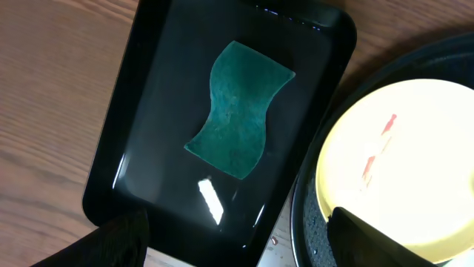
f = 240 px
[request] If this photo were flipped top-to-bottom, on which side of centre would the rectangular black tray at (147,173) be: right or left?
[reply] left
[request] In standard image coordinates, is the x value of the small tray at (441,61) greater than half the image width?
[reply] yes
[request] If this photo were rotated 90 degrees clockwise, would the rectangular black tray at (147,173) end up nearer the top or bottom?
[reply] top
